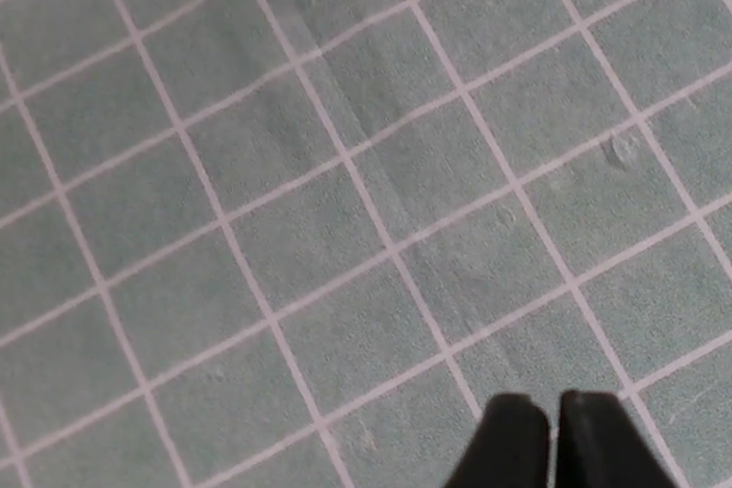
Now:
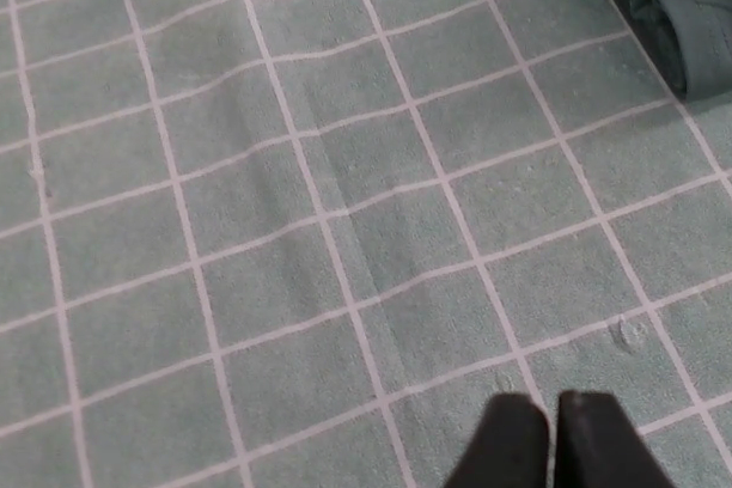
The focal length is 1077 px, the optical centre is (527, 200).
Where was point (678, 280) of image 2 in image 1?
[665, 84]
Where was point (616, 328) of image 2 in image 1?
[608, 144]
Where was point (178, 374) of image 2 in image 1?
[192, 246]
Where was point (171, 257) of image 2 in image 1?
[154, 124]
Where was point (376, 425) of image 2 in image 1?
[390, 273]
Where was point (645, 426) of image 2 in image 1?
[645, 241]
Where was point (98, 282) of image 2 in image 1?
[89, 159]
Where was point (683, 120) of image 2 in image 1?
out of view
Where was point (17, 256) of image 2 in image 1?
[1, 141]
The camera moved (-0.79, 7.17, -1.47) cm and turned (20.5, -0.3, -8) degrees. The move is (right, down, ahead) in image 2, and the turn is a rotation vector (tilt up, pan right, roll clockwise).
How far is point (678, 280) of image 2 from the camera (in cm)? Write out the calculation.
Match in image 1: (665, 84)
Lens distortion: small
Without the rotation = (665, 84) rotated by (-20.5, 0.3, 8) degrees = (663, 496)
Shift in y = 496 - 280 = 216 px
Pixels from centre = 496 - 200 = 296 px
Depth = (focal length × move down - pixels from centre × move ahead) / shift = (1077 × 7.17 - 296 × (-1.47)) / 216 = (7722.09 - (-435.12)) / 216 = 8157.21 / 216 = 37.8 cm
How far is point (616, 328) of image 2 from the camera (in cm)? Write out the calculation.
Match in image 1: (608, 144)
Lens distortion: small
Without the rotation = (608, 144) rotated by (-20.5, 0.3, 8) degrees = (597, 552)
Shift in y = 552 - 328 = 224 px
Pixels from centre = 552 - 200 = 352 px
Depth = (focal length × move down - pixels from centre × move ahead) / shift = (1077 × 7.17 - 352 × (-1.47)) / 224 = (7722.09 - (-517.44)) / 224 = 8239.53 / 224 = 36.8 cm
